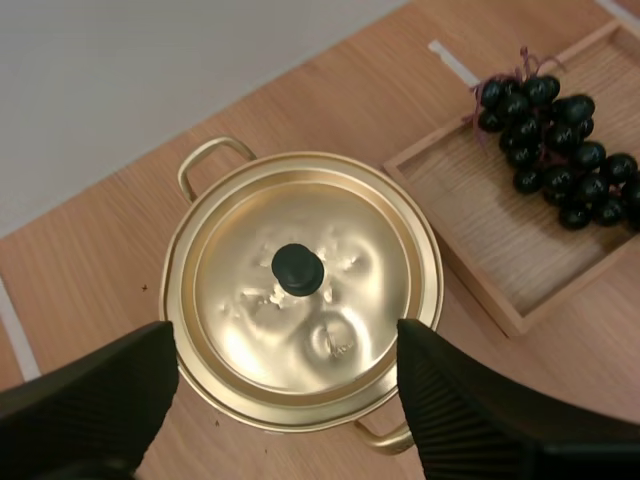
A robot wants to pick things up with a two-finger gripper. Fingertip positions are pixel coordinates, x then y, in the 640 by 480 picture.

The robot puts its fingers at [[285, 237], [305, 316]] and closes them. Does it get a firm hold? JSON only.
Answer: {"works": true}

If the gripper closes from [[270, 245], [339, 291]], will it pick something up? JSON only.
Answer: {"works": true}

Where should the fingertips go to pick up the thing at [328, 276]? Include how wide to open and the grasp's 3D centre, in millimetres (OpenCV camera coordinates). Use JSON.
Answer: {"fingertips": [[296, 328], [314, 226]], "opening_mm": 61, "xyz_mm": [-12, 21, 227]}

